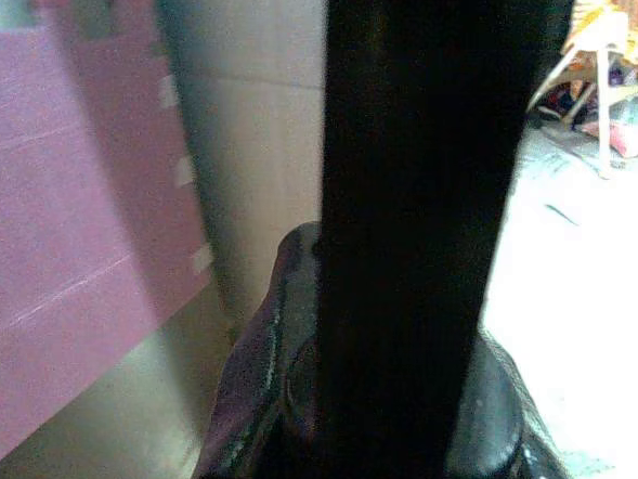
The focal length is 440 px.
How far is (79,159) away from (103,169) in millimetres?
30

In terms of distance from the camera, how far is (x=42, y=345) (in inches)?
17.67

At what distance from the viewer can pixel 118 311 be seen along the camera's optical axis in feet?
1.74

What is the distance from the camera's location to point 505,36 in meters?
0.05

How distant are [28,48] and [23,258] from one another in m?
0.19

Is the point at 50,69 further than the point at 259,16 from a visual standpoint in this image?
No

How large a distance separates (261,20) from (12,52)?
0.29 m

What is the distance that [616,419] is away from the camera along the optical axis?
3.171ft

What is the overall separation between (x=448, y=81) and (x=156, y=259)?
0.57 metres

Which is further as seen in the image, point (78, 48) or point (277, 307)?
point (78, 48)

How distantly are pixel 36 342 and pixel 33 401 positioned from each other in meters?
0.06

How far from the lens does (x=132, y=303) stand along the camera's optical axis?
0.55m

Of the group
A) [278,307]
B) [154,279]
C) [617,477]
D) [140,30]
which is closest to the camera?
[278,307]

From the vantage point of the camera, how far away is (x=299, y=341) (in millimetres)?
61

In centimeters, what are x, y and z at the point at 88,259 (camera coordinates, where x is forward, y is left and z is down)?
(47.9, 25.0, 2.2)

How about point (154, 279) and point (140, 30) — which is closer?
point (140, 30)

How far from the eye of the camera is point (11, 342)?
0.42 meters

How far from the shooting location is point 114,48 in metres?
0.46

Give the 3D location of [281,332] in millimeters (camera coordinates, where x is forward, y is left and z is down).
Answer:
(64, 6, 13)

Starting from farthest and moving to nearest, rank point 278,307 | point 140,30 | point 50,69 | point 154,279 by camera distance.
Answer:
point 154,279
point 140,30
point 50,69
point 278,307

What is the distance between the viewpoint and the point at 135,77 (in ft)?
1.62

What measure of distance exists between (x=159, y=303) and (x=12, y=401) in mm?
196

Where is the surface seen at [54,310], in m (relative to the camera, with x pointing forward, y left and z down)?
(0.454, 0.272, 0.073)
